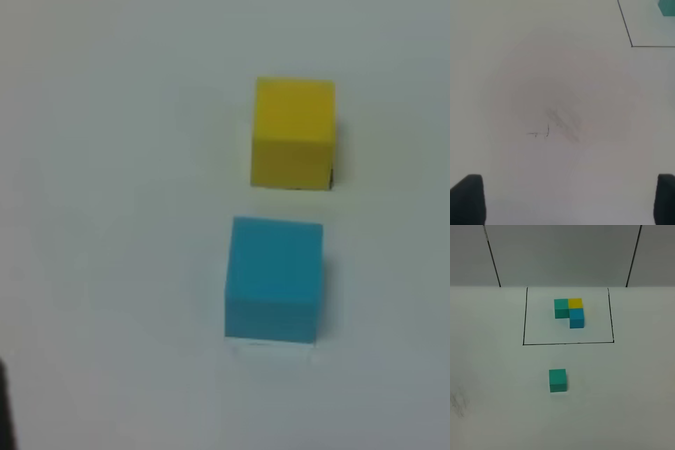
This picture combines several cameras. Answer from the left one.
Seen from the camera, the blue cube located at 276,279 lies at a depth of 14.5 inches.
